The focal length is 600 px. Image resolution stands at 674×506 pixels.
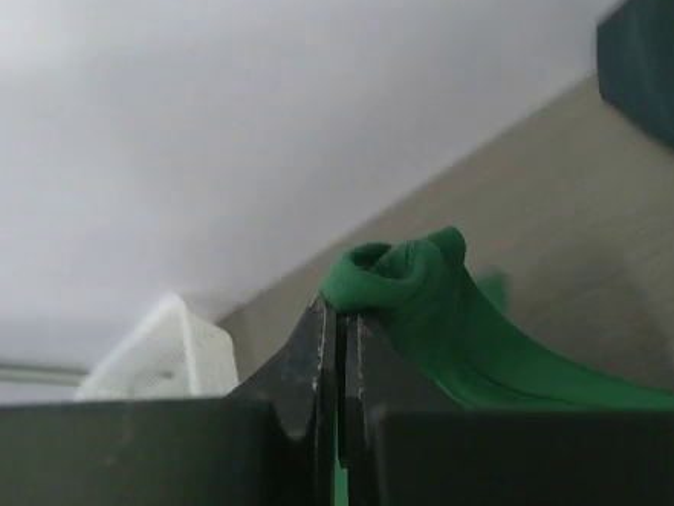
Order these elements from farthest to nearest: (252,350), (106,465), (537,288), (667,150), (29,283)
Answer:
(252,350), (29,283), (537,288), (667,150), (106,465)

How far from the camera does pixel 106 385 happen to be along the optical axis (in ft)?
3.266

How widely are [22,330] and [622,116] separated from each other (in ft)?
2.643

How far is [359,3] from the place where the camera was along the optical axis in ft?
1.463

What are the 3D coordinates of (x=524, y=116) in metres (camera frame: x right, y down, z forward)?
(0.194, -0.141, 0.608)

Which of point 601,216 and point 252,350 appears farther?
point 252,350

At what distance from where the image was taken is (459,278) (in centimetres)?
16.8

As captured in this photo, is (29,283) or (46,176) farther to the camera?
(29,283)

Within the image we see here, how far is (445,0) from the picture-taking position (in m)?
0.458

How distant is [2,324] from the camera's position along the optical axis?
0.820 meters

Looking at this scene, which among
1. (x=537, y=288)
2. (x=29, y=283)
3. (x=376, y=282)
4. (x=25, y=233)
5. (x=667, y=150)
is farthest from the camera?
(x=29, y=283)

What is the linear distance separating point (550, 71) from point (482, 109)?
0.239 feet

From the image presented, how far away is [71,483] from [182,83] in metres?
0.494

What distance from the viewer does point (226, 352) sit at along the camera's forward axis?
0.860 metres

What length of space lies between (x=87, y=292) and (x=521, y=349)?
2.367ft

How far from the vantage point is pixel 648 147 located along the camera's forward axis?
51.3 centimetres

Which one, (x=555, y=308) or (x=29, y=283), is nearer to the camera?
(x=555, y=308)

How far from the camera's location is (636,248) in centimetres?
50.3

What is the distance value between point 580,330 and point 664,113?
0.195m

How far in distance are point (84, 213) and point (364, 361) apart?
59.4 cm

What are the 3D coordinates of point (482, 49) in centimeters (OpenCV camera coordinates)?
(12.6, -17.7, 51.1)

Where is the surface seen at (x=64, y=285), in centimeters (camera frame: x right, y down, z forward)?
(-33.9, 4.0, 75.7)

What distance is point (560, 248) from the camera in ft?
1.815
